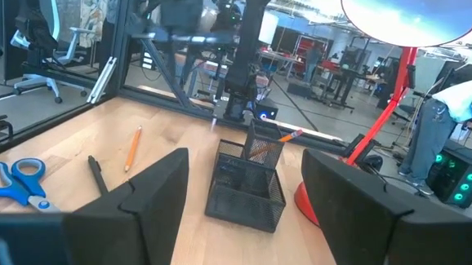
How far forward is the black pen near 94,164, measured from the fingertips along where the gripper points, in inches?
Around 10.9 in forward.
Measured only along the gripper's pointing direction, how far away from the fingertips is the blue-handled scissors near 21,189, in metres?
Approximately 0.188 m.
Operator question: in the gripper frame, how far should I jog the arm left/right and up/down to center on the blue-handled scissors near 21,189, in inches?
Go 10.3 in left and 5.8 in down.
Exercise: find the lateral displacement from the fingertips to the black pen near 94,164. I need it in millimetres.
207 mm left, approximately.
